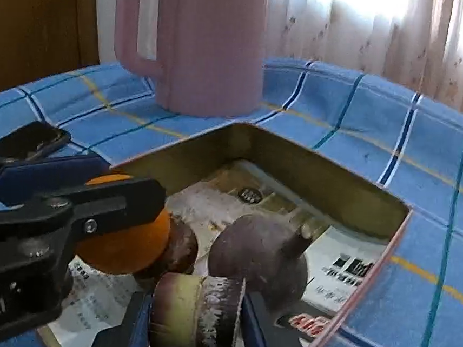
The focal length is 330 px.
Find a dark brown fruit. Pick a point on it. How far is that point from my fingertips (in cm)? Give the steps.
Where the fingertips would meet: pixel (196, 307), depth ≈ 12.9 cm
Dark brown fruit: pixel (260, 249), depth ≈ 14.1 cm
Forward = object depth − fingertip depth = 14.1 − 12.9 = 1.2 cm
Right of the fingertips ≈ 2.8 cm
Down from the fingertips ≈ -2.2 cm
Straight-line distance = √(forward² + right² + down²) = √(1.2² + 2.8² + (-2.2)²) = 3.8 cm
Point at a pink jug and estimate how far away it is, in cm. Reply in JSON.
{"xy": [206, 69], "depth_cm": 34.1}
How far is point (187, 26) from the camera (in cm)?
31.5
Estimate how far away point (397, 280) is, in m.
0.182
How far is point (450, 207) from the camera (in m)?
0.243
